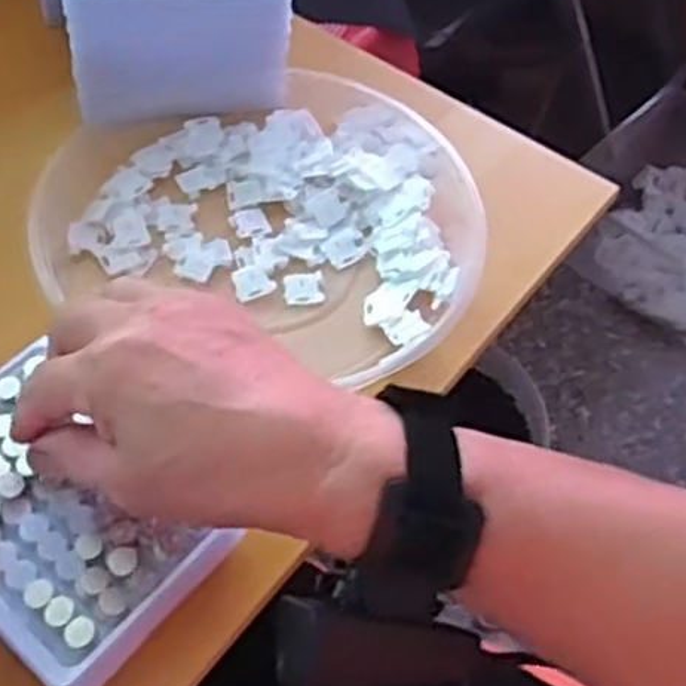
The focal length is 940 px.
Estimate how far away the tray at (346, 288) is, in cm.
56.2
